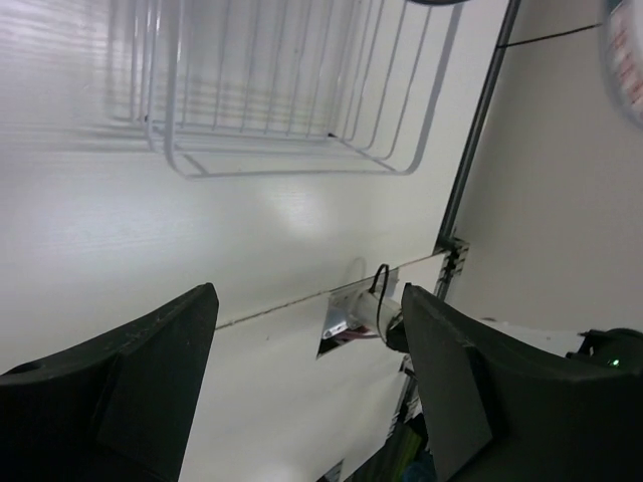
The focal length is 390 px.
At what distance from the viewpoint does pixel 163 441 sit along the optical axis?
98 millimetres

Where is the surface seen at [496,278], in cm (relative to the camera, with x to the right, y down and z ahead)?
(43.8, 9.6, 100.1)

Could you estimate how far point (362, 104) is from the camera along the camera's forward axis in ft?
1.709

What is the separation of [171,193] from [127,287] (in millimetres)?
100

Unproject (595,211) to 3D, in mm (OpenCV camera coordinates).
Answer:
(583, -64, 842)

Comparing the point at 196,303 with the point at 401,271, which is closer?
the point at 196,303

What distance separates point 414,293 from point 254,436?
23.45 inches

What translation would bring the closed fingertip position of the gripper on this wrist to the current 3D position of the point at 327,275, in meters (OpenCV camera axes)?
(0.009, 0.035, 0.463)

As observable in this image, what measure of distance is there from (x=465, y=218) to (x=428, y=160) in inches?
15.41

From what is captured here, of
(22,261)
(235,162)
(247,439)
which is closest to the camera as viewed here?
(22,261)

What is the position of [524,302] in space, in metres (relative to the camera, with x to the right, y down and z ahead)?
(0.488, 0.151, 0.957)

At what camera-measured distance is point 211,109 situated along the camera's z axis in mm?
369

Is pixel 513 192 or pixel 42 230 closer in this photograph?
pixel 42 230

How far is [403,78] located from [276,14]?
0.241m

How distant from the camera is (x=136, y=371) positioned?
3.33 inches

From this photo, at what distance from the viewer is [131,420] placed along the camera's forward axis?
0.082m

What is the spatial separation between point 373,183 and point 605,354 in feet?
1.203

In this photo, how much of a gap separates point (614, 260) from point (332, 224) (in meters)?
0.656

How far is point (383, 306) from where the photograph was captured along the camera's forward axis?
2.190 feet

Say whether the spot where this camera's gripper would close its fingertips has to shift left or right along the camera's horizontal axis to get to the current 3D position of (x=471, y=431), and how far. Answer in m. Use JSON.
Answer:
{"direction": "right", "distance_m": 0.037}

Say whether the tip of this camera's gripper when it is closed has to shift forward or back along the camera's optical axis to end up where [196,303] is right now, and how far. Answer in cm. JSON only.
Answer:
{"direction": "back", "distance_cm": 2.6}

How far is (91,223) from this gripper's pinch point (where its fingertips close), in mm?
263

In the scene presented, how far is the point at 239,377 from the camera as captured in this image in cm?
54.2

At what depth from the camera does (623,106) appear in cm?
79.3

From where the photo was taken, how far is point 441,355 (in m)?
0.100

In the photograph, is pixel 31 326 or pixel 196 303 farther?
pixel 31 326

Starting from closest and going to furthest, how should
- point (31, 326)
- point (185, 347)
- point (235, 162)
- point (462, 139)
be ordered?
point (185, 347)
point (31, 326)
point (235, 162)
point (462, 139)
